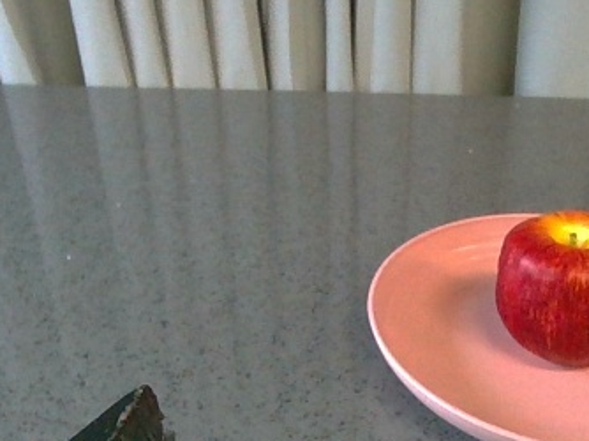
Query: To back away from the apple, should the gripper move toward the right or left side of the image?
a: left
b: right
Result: a
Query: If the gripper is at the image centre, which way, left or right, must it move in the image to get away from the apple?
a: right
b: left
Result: b
